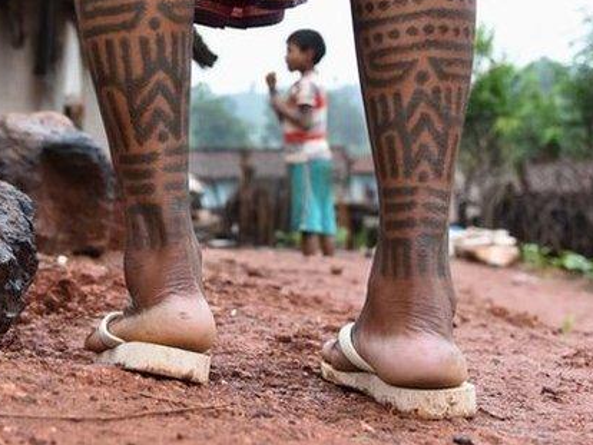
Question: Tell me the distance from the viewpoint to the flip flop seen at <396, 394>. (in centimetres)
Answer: 115.9 centimetres from the camera.

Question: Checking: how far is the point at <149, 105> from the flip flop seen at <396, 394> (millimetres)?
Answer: Straight line: 306 millimetres.

